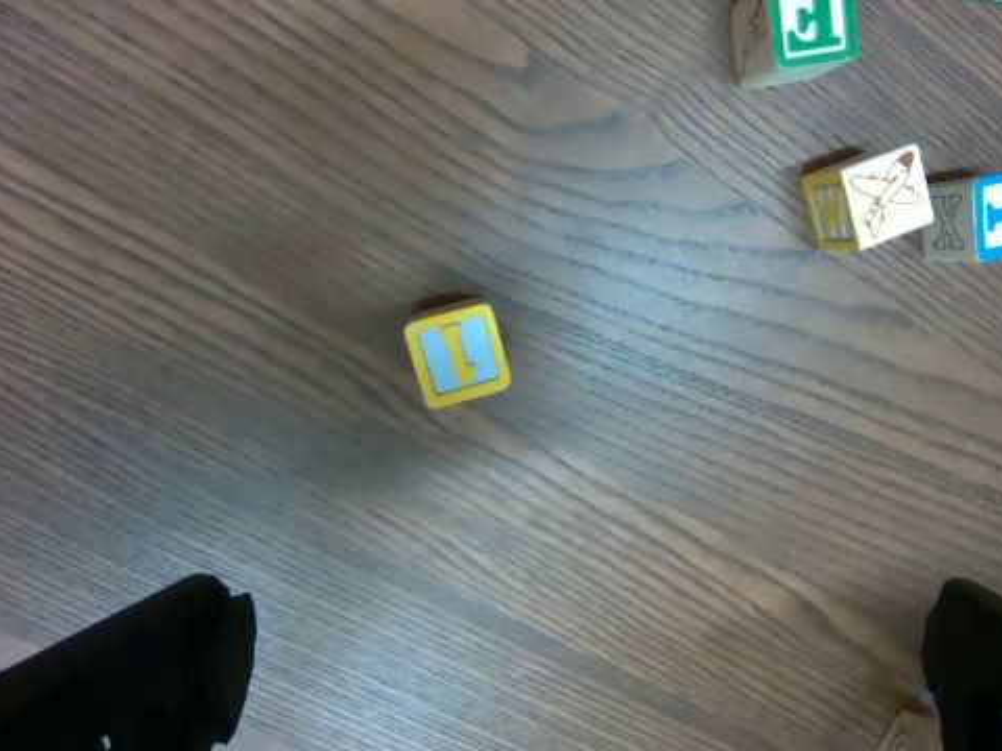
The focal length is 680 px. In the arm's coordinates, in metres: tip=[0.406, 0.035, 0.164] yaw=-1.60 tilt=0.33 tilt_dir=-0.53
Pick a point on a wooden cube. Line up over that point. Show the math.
Wooden cube: pixel (796, 34)
Where the gripper would land: (490, 392)
Offset right in the picture ≈ 0.100 m
Offset up in the picture ≈ 0.125 m
Picture right, in the arm's axes = (cos(yaw), sin(yaw)) = (cos(-1.60), sin(-1.60)) = (-0.029, -1.000)
Picture up, in the arm's axes = (-sin(yaw), cos(yaw)) = (1.000, -0.029)
Move = offset right × picture right + offset up × picture up = 0.100 × (-0.029, -1.000) + 0.125 × (1.000, -0.029) = (0.122, -0.104) m
Target = tip + move = (0.406, 0.035) + (0.122, -0.104) = (0.528, -0.069) m
Distance to move = √(0.122² + (-0.104)²) = 0.160 m
Already lined up (within 0.02 m)? 0.160 ≥ 0.02, so no
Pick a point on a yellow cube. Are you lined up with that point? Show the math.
Yellow cube: pixel (451, 334)
Where the gripper would land: (490, 392)
Offset right in the picture ≈ -0.014 m
Offset up in the picture ≈ 0.026 m
Picture right, in the arm's axes = (cos(yaw), sin(yaw)) = (cos(-1.60), sin(-1.60)) = (-0.029, -1.000)
Picture up, in the arm's axes = (-sin(yaw), cos(yaw)) = (1.000, -0.029)
Move = offset right × picture right + offset up × picture up = -0.014 × (-0.029, -1.000) + 0.026 × (1.000, -0.029) = (0.026, 0.013) m
Target = tip + move = (0.406, 0.035) + (0.026, 0.013) = (0.432, 0.048) m
Distance to move = √(0.026² + 0.013²) = 0.029 m
Lined up (within 0.02 m)? 0.029 ≥ 0.02, so no
